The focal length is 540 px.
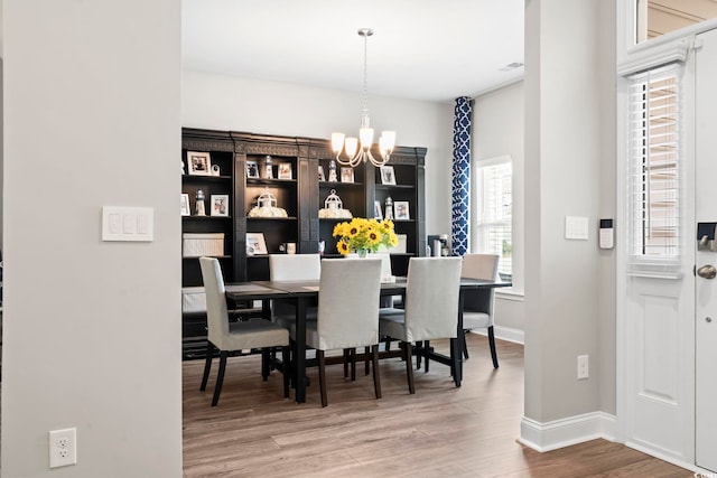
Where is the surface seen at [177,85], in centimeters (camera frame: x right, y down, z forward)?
(-68, -57, 202)

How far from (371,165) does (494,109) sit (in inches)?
64.9

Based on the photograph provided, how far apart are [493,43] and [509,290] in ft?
9.23

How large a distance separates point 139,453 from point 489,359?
3.82 m

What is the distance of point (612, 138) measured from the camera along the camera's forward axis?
300cm

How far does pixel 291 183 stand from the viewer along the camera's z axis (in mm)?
6242

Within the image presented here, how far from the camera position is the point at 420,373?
461cm

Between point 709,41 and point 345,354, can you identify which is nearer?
point 709,41

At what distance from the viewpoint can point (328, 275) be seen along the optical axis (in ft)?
12.0

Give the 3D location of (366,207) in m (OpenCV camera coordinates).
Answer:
(0.10, -0.37, 6.44)

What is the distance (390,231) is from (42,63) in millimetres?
2941

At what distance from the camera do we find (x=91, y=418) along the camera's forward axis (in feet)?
6.27

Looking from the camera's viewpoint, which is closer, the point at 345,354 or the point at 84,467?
the point at 84,467

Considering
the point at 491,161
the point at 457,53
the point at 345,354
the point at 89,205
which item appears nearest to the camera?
the point at 89,205

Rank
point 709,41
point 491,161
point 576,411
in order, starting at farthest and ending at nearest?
1. point 491,161
2. point 576,411
3. point 709,41

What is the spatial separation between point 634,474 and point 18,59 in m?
3.07

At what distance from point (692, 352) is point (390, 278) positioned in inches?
99.8

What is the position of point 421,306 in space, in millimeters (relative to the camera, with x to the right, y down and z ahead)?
(478, 508, 4078)

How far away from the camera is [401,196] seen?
23.0ft

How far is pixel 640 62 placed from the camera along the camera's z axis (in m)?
2.79

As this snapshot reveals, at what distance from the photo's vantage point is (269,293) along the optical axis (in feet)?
12.2

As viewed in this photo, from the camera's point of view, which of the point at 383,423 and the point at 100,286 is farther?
the point at 383,423

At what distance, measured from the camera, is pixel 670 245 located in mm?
2693
